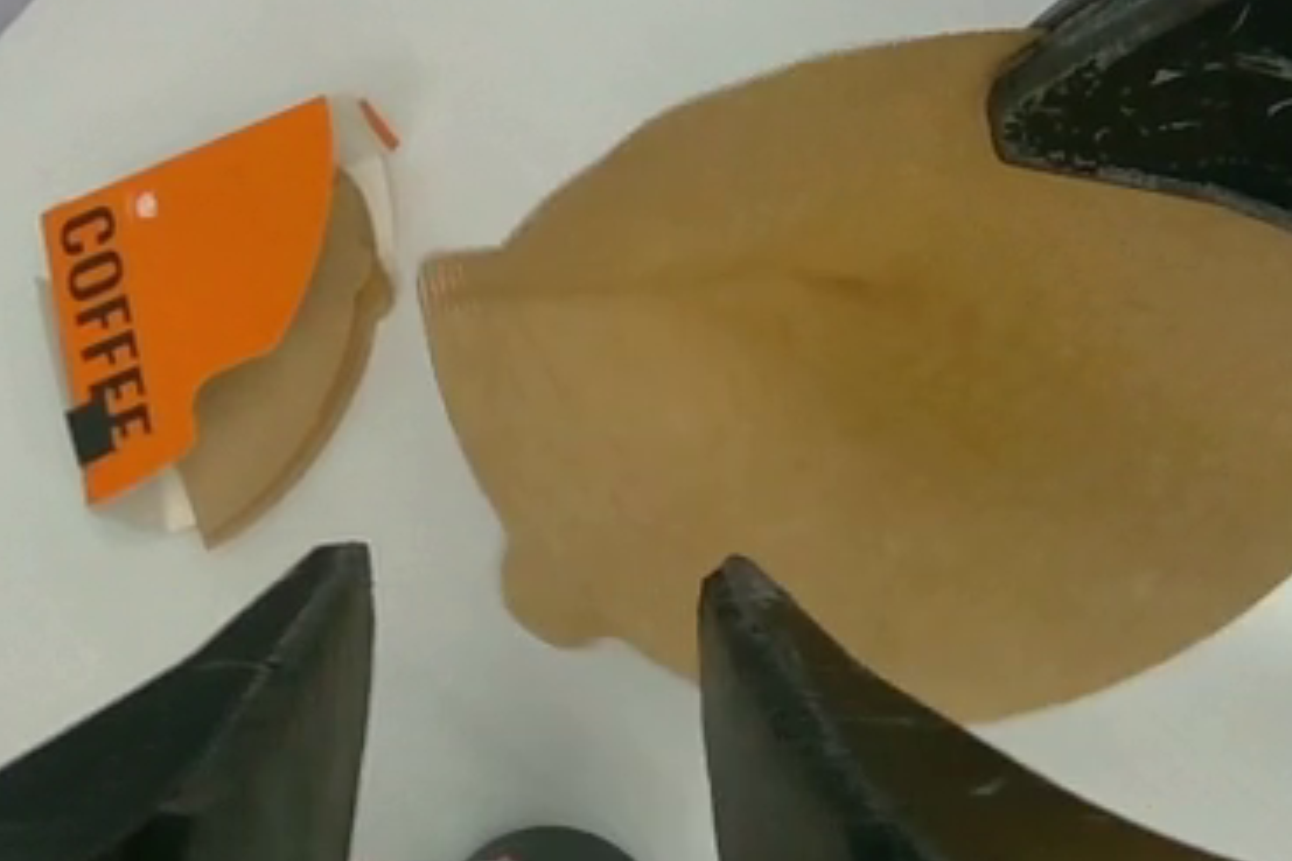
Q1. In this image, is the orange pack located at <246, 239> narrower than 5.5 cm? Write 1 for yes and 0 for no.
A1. 0

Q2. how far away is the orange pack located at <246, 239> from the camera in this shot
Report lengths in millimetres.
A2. Close to 513 mm.

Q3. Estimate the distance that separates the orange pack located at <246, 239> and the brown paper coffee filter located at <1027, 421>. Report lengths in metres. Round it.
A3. Best guess: 0.38 m.

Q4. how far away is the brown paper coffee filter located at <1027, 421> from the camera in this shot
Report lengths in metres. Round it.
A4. Its depth is about 0.18 m.

